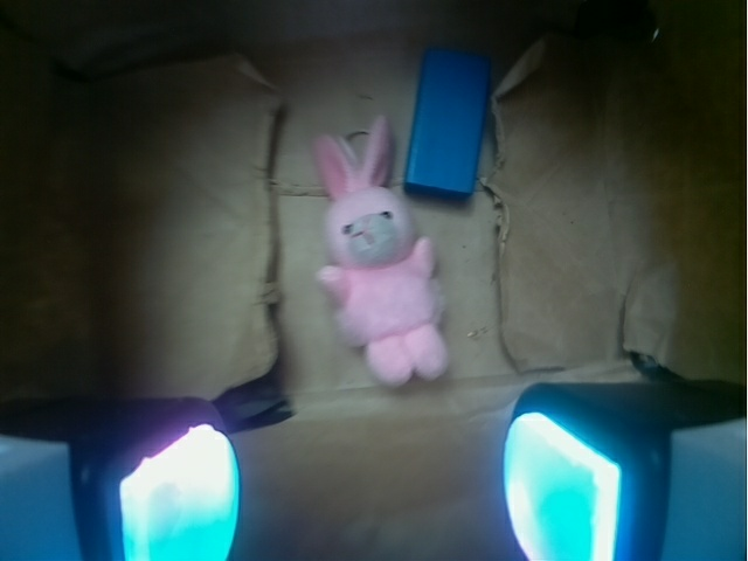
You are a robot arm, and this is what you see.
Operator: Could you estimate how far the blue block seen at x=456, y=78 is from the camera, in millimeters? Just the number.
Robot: 166
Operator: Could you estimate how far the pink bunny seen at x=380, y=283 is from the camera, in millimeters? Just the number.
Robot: 144
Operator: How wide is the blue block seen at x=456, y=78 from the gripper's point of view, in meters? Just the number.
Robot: 0.030
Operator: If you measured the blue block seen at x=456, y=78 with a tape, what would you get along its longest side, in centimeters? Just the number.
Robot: 6.6
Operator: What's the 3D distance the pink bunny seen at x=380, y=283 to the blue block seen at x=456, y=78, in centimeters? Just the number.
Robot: 9.9
